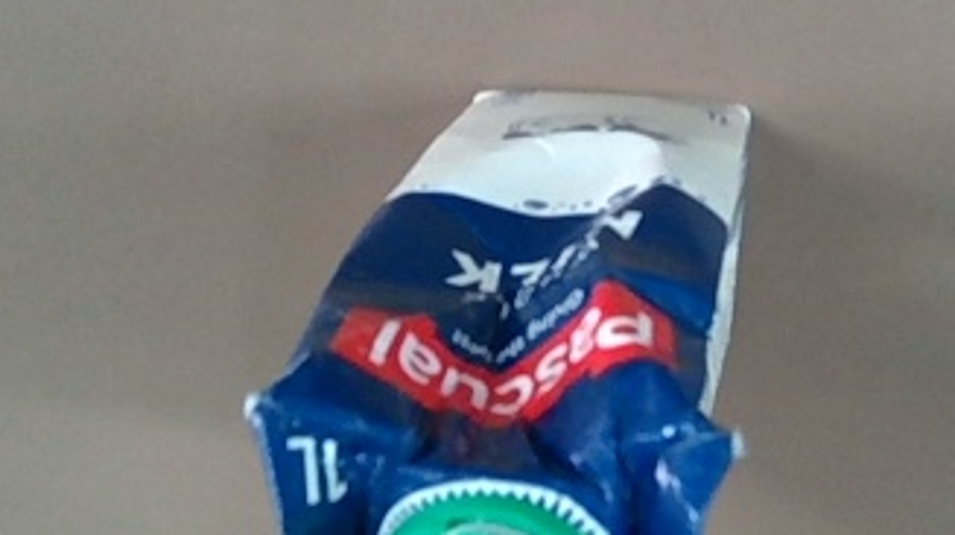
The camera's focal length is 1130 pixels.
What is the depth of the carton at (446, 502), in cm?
13.3
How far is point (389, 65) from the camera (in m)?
0.306
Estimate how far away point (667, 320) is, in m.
0.155
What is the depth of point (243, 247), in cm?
32.8
